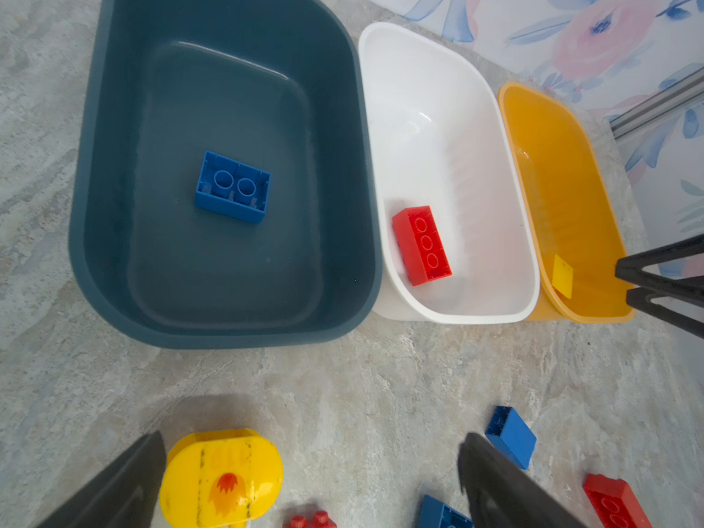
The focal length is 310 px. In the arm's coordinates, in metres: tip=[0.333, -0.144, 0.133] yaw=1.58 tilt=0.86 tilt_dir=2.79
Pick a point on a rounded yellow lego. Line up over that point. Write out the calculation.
Rounded yellow lego: pixel (224, 471)
Going straight down, the gripper lands at: (235, 416)
Offset right in the picture ≈ -0.009 m
Offset up in the picture ≈ -0.023 m
Picture right, in the arm's axes = (cos(yaw), sin(yaw)) = (cos(1.58), sin(1.58)) = (-0.009, 1.000)
Picture up, in the arm's axes = (-sin(yaw), cos(yaw)) = (-1.000, -0.009)
Move = offset right * picture right + offset up * picture up = -0.009 * (-0.009, 1.000) + (-0.023) * (-1.000, -0.009) = (0.023, -0.009) m
New position = tip + move = (0.333, -0.144) + (0.023, -0.009) = (0.356, -0.153) m
Distance to move = sqrt(0.023^2 + (-0.009)^2) = 0.025 m
Lined up already (within 0.02 m)? 0.025 >= 0.02, so no
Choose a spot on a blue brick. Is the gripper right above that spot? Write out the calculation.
Blue brick: pixel (511, 437)
Going straight down, the gripper lands at: (235, 416)
Offset right in the picture ≈ 0.241 m
Offset up in the picture ≈ -0.024 m
Picture right, in the arm's axes = (cos(yaw), sin(yaw)) = (cos(1.58), sin(1.58)) = (-0.009, 1.000)
Picture up, in the arm's axes = (-sin(yaw), cos(yaw)) = (-1.000, -0.009)
Move = offset right * picture right + offset up * picture up = 0.241 * (-0.009, 1.000) + (-0.024) * (-1.000, -0.009) = (0.022, 0.241) m
New position = tip + move = (0.333, -0.144) + (0.022, 0.241) = (0.355, 0.097) m
Distance to move = sqrt(0.022^2 + 0.241^2) = 0.242 m
Lined up (within 0.02 m)? 0.242 >= 0.02, so no
